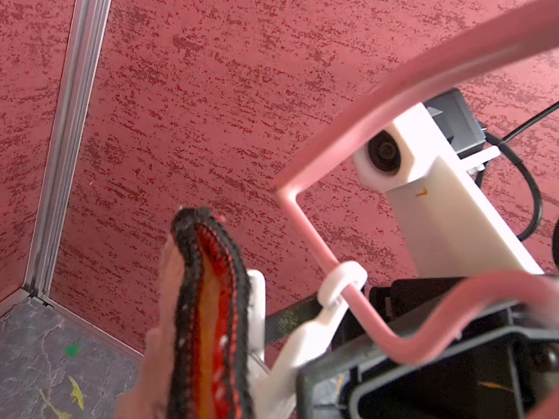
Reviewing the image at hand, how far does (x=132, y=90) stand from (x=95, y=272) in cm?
30.7

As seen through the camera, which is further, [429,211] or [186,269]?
[429,211]

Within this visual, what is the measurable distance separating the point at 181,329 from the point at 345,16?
441 mm

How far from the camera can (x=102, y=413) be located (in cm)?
46.6

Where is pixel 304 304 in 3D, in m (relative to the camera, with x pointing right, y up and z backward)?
(0.010, -0.041, -0.177)

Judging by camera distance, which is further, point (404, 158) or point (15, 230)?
point (15, 230)

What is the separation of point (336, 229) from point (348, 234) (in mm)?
17

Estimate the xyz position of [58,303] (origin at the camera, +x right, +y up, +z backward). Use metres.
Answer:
(-0.413, -0.167, -0.623)

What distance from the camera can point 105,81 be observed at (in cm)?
48.5

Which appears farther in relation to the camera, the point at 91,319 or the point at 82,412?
the point at 91,319

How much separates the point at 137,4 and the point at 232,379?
51.2cm

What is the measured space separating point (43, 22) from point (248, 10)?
0.845 feet

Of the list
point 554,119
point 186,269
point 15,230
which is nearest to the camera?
point 186,269

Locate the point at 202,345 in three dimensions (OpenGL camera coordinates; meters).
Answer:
(-0.016, -0.026, -0.074)

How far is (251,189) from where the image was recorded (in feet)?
1.689

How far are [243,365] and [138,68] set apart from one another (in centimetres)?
49.7

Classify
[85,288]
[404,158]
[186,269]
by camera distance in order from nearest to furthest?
1. [186,269]
2. [404,158]
3. [85,288]

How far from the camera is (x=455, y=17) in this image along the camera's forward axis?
42.8 cm

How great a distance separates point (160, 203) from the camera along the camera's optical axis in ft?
1.764

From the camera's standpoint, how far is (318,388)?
0.101 meters

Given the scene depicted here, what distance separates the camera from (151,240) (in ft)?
1.833

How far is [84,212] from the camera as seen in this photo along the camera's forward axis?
22.00 inches

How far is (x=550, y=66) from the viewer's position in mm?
437
